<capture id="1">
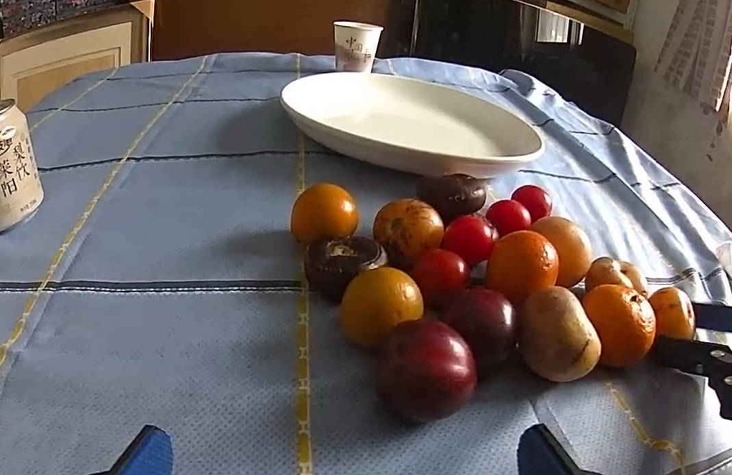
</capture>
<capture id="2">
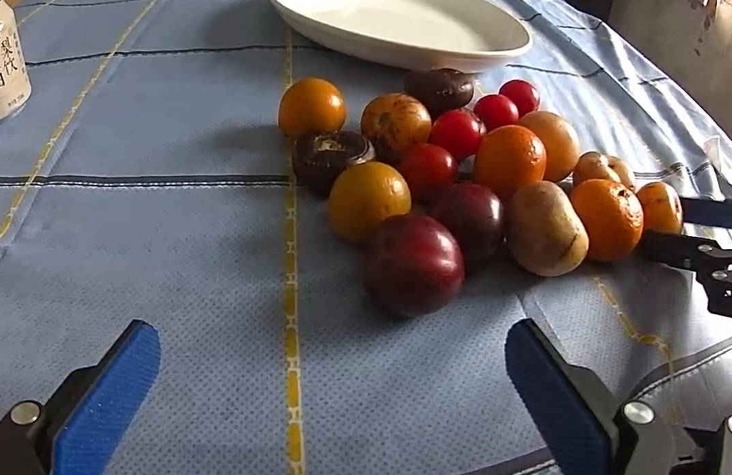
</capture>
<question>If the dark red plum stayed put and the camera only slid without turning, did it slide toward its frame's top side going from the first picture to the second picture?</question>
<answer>no</answer>
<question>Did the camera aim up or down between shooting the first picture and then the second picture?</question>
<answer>down</answer>
